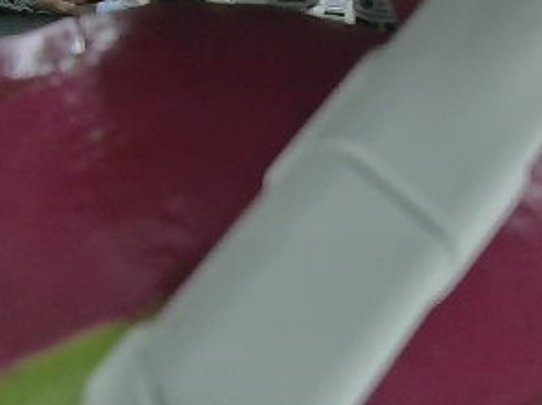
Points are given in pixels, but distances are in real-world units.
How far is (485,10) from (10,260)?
55 mm

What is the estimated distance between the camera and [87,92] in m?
0.097

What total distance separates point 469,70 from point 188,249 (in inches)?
1.37

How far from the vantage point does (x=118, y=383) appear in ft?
0.225

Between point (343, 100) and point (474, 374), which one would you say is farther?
point (474, 374)

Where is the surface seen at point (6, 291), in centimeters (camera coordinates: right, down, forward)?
(-2.8, 0.9, 9.1)

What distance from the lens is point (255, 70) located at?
0.097 metres

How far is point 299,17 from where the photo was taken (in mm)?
102

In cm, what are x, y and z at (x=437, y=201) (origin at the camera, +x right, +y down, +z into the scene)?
(1.3, 0.0, 6.6)

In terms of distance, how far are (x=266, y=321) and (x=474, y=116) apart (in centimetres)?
2.3

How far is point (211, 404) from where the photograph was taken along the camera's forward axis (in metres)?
0.065

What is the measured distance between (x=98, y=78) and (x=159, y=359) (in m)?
0.042

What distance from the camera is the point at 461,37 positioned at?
6.8 centimetres

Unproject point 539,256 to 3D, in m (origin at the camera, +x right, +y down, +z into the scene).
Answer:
(0.030, 0.006, 0.094)

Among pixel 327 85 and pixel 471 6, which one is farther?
pixel 327 85

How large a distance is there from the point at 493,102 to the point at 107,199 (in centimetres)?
4.2

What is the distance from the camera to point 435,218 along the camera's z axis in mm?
66

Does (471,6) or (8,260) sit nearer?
(471,6)

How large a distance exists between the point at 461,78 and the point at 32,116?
0.052 m

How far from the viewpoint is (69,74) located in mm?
100

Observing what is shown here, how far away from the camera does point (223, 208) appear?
89 mm
